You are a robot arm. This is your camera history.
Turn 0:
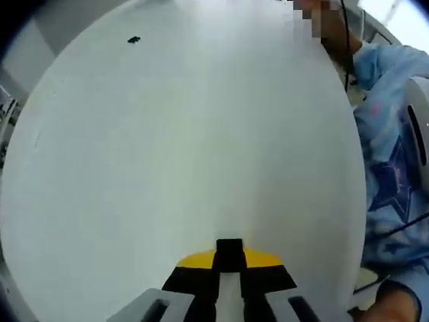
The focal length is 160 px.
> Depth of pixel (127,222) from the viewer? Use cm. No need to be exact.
13 centimetres.
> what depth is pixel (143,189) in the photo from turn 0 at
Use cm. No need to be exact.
14 centimetres.
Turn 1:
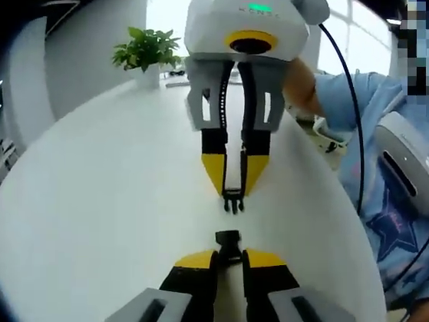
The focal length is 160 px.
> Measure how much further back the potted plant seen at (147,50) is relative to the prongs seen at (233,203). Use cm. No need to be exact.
44 centimetres.
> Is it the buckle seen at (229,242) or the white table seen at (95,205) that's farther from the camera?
The white table.
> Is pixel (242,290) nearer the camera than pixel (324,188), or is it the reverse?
Pixel (242,290).
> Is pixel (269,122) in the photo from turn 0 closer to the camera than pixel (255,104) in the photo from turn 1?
No.
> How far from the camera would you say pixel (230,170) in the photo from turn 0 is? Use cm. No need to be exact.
14 centimetres.
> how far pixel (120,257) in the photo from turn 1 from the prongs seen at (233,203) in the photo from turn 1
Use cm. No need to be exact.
13 centimetres.
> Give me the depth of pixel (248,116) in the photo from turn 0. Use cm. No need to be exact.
15 centimetres.
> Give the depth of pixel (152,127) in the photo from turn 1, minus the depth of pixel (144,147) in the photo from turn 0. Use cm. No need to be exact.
17 centimetres.
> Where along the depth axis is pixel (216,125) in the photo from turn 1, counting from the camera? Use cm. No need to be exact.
13 centimetres.
